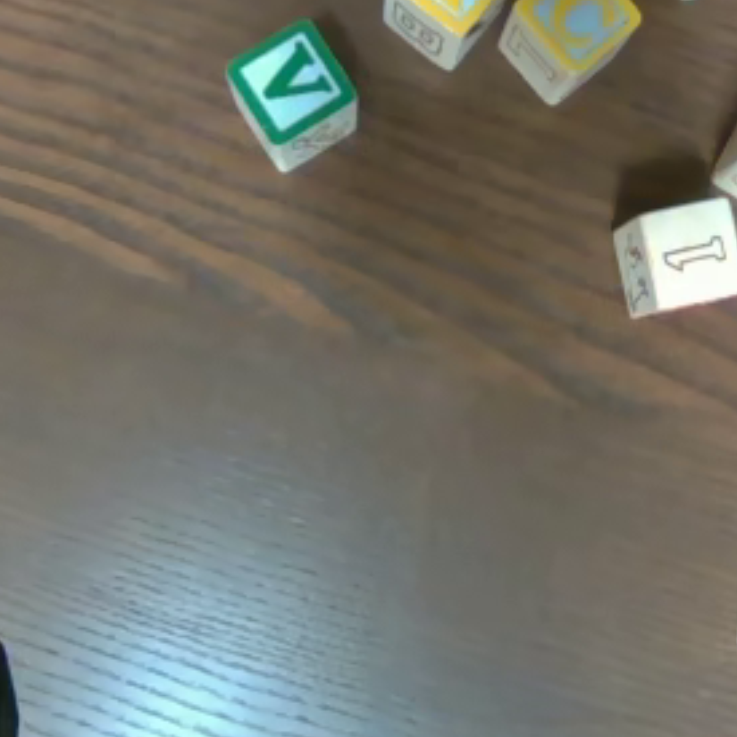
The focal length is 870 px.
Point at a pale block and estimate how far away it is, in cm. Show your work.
Position in the image: (679, 247)
Endpoints: (669, 211), (689, 303)
Size in the image = sqrt((689 - 669)**2 + (303 - 211)**2) = 94 px
Physical size ~ 2.9 cm
Distance from the camera = focal length * physical size / size in the image = 870 * 2.9 / 94 = 26.8 cm
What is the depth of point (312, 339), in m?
0.29
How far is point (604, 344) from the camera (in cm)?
29.4
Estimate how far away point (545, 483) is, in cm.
29.2
